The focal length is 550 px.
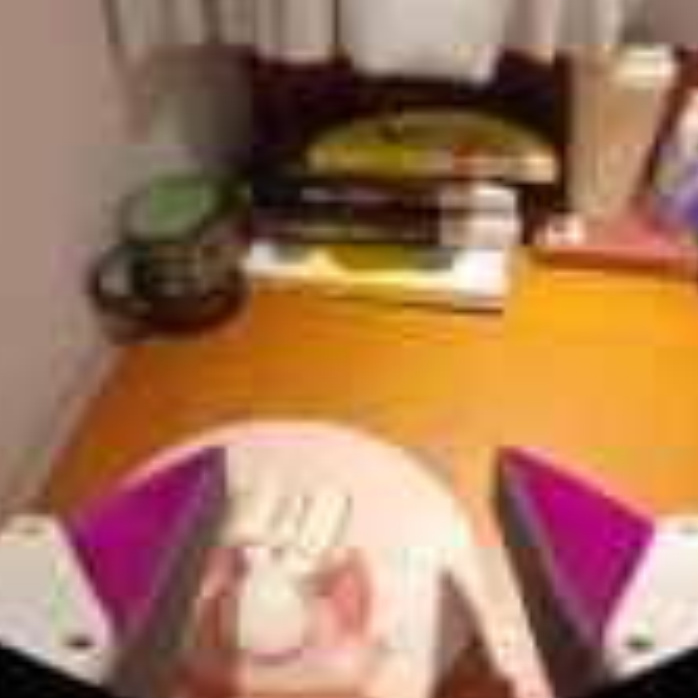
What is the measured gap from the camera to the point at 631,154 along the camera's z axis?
388 mm

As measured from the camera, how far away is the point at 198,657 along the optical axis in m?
0.26

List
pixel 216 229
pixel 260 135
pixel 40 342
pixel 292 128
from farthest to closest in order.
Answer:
pixel 260 135 → pixel 292 128 → pixel 216 229 → pixel 40 342

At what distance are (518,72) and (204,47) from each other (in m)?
0.31

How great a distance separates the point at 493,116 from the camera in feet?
1.47

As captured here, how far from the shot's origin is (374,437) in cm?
35.5

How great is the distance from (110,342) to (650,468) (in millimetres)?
406

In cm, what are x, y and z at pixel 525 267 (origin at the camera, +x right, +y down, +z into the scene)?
(15.0, -6.6, 44.9)

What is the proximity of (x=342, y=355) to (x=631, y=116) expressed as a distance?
29.1 cm

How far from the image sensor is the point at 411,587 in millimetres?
284

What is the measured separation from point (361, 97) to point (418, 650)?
0.48 m

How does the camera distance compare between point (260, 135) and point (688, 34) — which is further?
point (260, 135)

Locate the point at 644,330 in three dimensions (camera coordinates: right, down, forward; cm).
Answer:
(23.1, -0.6, 38.8)

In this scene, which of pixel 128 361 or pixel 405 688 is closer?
pixel 405 688

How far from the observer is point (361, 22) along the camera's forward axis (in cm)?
27.2

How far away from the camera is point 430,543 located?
0.986ft

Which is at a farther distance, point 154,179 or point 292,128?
point 292,128

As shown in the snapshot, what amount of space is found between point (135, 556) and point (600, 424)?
317 mm

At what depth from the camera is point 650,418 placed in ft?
1.11

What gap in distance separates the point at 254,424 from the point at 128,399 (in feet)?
0.34

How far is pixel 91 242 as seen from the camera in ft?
1.21

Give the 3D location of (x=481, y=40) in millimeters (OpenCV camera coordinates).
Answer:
(74, -167, 263)

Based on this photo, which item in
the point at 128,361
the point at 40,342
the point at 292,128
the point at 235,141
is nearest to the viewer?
the point at 40,342
